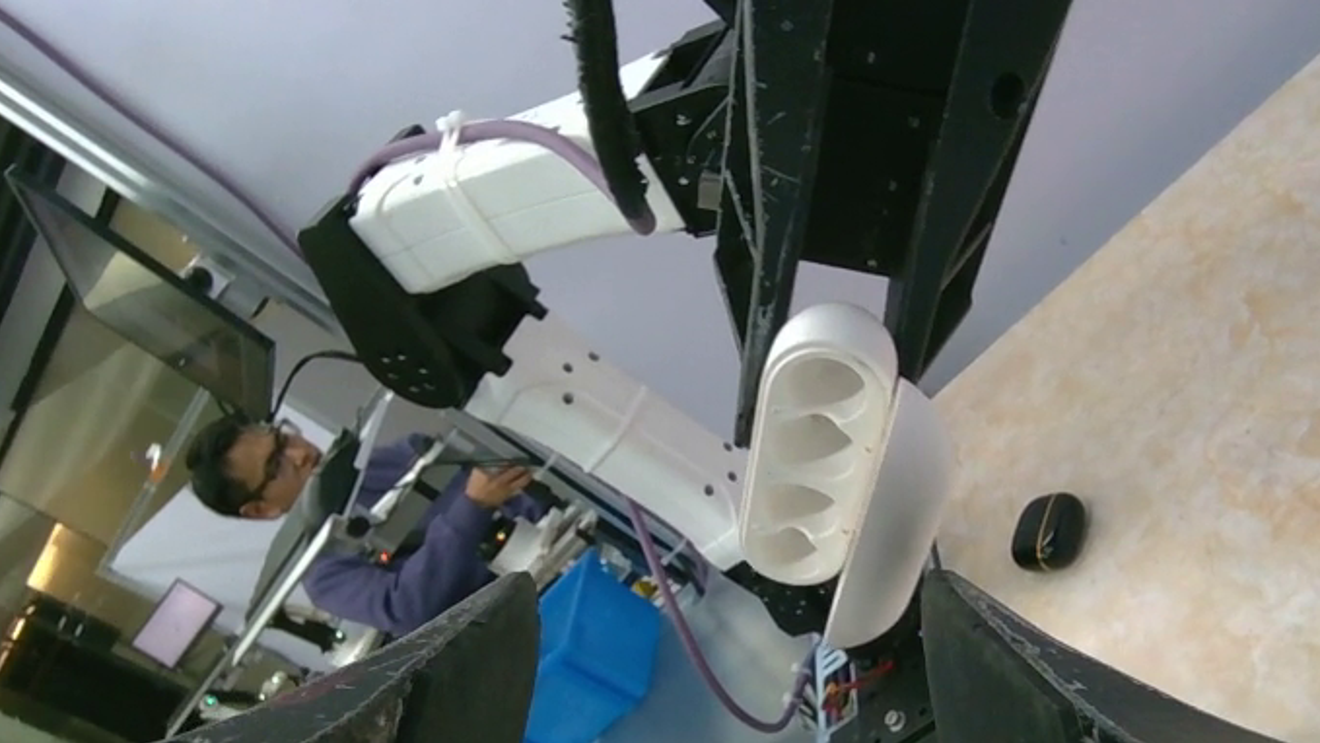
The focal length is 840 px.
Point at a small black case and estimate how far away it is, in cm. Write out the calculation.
Pixel: (1052, 526)
Endpoints: (1038, 571), (1063, 493)
Span in the image = √((1063 − 1038)² + (571 − 493)²) = 82 px
Real span ≈ 5.2 cm
Distance = focal length × real span / span in the image = 840 × 5.2 / 82 = 53.3 cm
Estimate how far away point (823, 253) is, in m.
0.227
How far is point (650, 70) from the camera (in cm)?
32.8
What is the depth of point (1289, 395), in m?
0.462
